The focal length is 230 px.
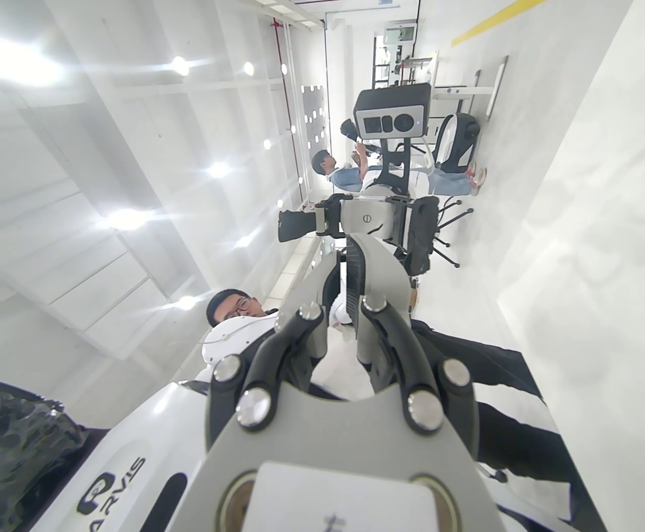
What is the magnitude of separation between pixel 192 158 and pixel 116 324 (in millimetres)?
2621

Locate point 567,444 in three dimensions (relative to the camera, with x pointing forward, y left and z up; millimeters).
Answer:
(278, -281, -244)

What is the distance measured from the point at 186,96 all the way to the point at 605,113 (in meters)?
4.80

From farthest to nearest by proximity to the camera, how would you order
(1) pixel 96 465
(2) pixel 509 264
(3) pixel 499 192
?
(3) pixel 499 192, (2) pixel 509 264, (1) pixel 96 465

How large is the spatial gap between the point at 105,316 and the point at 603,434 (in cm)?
416.8

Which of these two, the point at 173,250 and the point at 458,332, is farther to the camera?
the point at 173,250

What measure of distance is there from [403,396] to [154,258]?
4.30 metres

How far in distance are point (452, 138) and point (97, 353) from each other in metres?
4.82

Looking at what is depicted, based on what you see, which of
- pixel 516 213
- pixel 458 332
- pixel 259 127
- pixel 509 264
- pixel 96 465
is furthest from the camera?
pixel 259 127

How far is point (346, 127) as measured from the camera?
2.69 metres

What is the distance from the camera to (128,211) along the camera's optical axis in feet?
9.81

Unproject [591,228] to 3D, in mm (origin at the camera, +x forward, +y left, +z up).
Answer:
(278, -309, 24)

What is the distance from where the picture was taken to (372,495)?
4.5cm

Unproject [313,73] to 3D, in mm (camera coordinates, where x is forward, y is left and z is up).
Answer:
(6323, 810, 4939)

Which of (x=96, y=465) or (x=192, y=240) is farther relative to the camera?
(x=192, y=240)

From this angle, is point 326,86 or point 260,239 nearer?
point 260,239

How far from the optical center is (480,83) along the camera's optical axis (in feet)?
7.75

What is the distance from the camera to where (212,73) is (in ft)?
12.82

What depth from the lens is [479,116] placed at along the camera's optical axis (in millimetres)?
2305

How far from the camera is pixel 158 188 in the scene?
325.3cm

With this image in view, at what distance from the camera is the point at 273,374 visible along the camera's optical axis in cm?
6.5

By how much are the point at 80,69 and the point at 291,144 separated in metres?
4.24

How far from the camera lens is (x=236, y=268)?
4.69m
